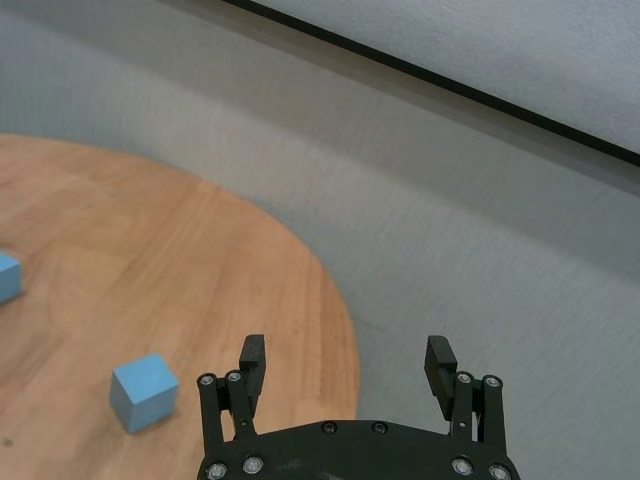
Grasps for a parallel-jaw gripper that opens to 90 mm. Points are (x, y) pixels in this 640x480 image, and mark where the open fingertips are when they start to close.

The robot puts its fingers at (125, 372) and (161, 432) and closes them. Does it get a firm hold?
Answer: Yes

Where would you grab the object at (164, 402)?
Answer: [[93, 438], [184, 373]]

